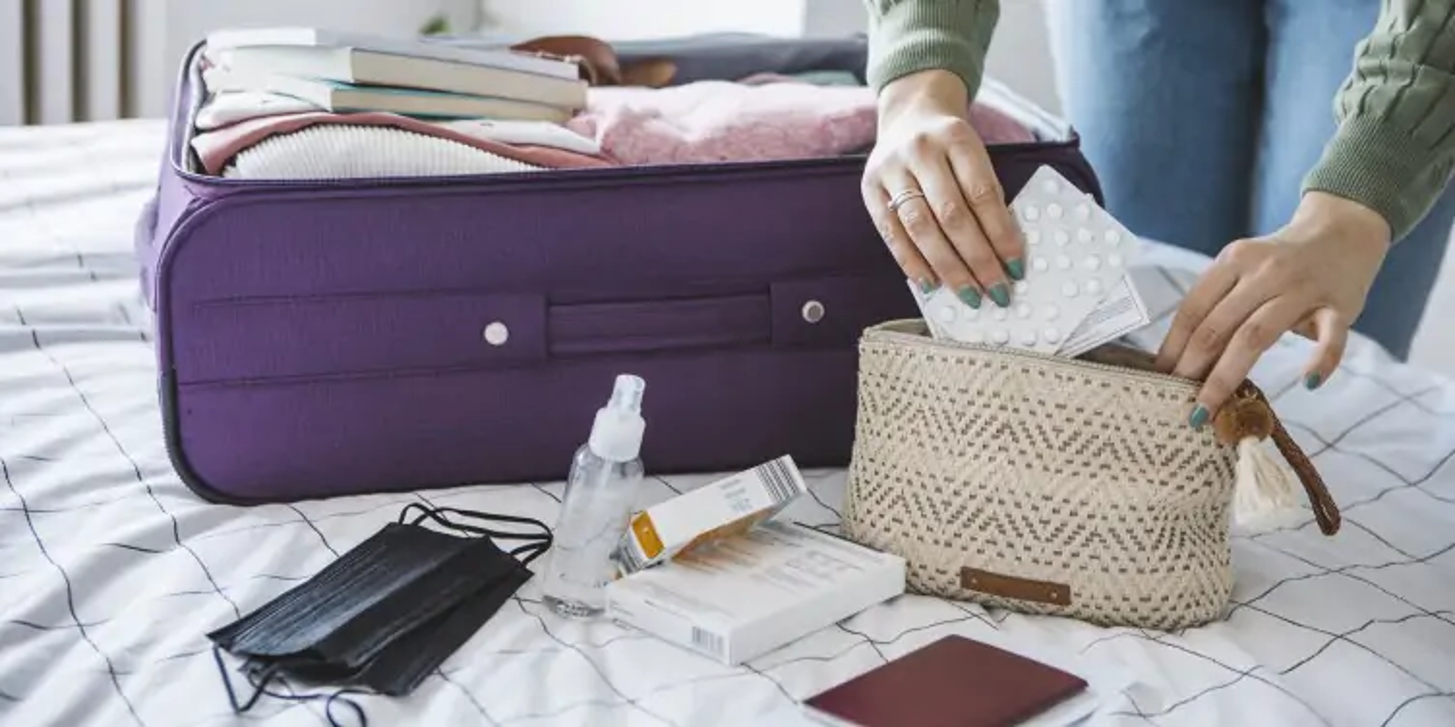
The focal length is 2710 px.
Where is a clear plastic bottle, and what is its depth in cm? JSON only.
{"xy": [596, 505], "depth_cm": 145.4}
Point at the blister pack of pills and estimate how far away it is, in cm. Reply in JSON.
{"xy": [1053, 281], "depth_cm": 142.4}
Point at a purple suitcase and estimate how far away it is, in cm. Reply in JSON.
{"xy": [515, 312], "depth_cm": 155.5}
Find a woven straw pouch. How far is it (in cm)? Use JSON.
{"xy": [1057, 478], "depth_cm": 141.2}
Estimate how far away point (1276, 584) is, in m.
1.49
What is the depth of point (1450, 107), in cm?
151.2
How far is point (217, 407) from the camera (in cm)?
153.2
